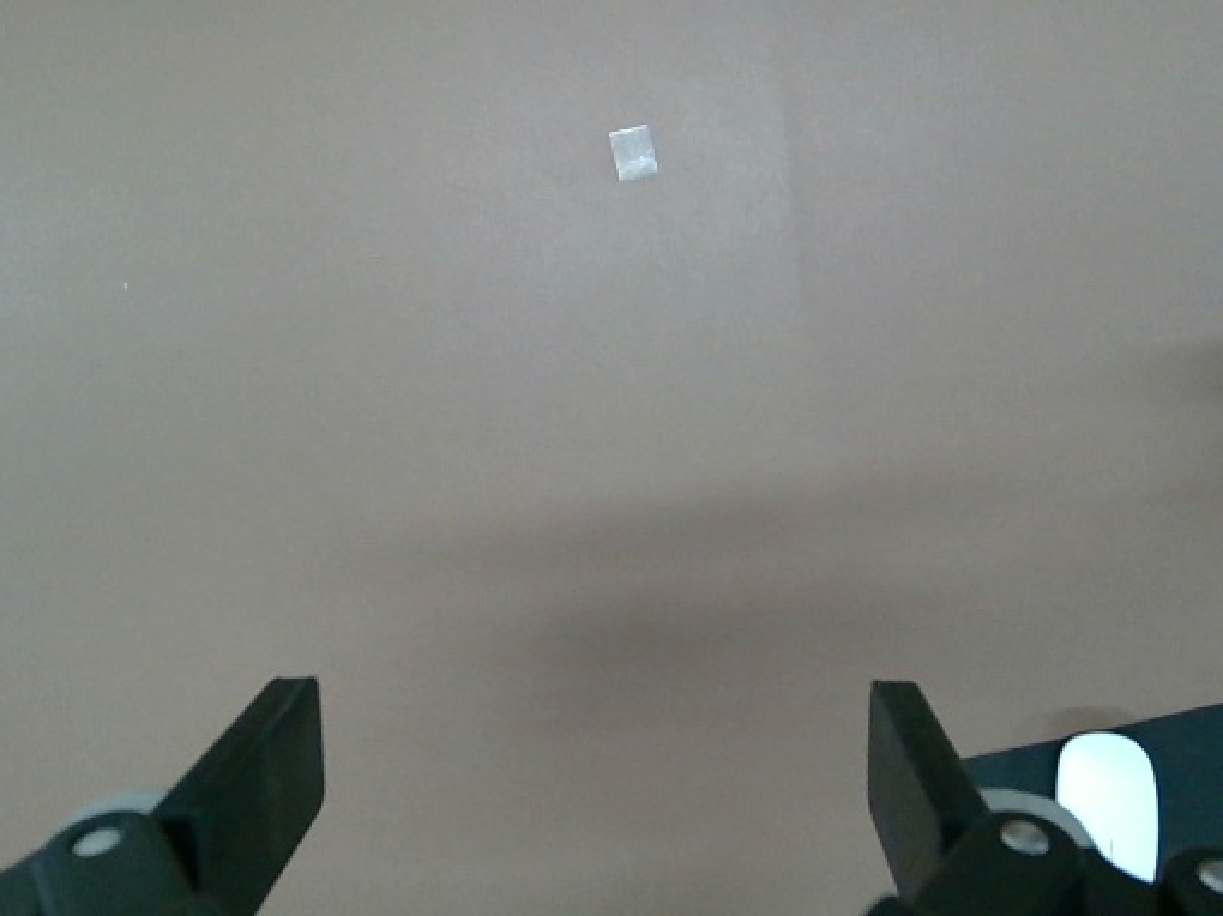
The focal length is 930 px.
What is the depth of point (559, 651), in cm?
57.4
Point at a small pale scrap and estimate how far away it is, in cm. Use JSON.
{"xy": [634, 142], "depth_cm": 55.8}
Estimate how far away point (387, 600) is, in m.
0.577
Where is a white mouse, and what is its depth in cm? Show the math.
Position in the image: (1109, 785)
Edge pixels: (1065, 806), (1157, 806)
Size in pixels = 1157 - 1065 = 92 px
Physical size ≈ 5.4 cm
Depth = focal length * physical size / size in pixels = 930 * 5.4 / 92 = 54.6 cm
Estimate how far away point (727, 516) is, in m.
0.566
